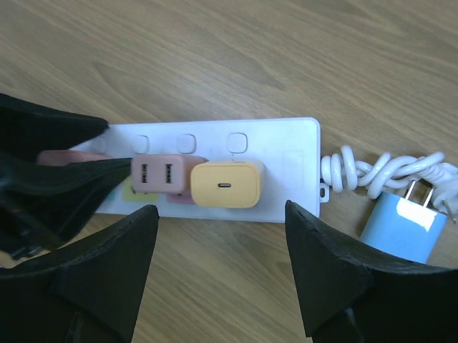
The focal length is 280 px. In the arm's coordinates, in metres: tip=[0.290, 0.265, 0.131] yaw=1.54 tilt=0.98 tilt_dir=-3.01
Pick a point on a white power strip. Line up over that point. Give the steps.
White power strip: pixel (285, 144)
Where the gripper would land: (231, 208)
Error right in the picture ≈ 0.032 m
Error up in the picture ≈ 0.046 m
Picture right, in the arm's axes = (cos(yaw), sin(yaw)) = (cos(1.54), sin(1.54)) = (0.031, 1.000)
Picture up, in the arm's axes = (-sin(yaw), cos(yaw)) = (-1.000, 0.031)
Move = error right * picture right + error up * picture up = 0.032 * (0.031, 1.000) + 0.046 * (-1.000, 0.031) = (-0.045, 0.033) m
Goal = tip + move = (0.290, 0.265) + (-0.045, 0.033) = (0.245, 0.298) m
Distance to move = sqrt((-0.045)^2 + 0.033^2) = 0.056 m
Already lined up (within 0.02 m)? 0.056 >= 0.02, so no
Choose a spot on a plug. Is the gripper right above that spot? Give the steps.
Plug: pixel (404, 229)
Where the gripper would land: (231, 208)
Error right in the picture ≈ 0.114 m
Error up in the picture ≈ -0.018 m
Picture right, in the arm's axes = (cos(yaw), sin(yaw)) = (cos(1.54), sin(1.54)) = (0.031, 1.000)
Picture up, in the arm's axes = (-sin(yaw), cos(yaw)) = (-1.000, 0.031)
Move = error right * picture right + error up * picture up = 0.114 * (0.031, 1.000) + (-0.018) * (-1.000, 0.031) = (0.022, 0.113) m
Goal = tip + move = (0.290, 0.265) + (0.022, 0.113) = (0.312, 0.378) m
Distance to move = sqrt(0.022^2 + 0.113^2) = 0.115 m
Lined up (within 0.02 m)? 0.115 >= 0.02, so no
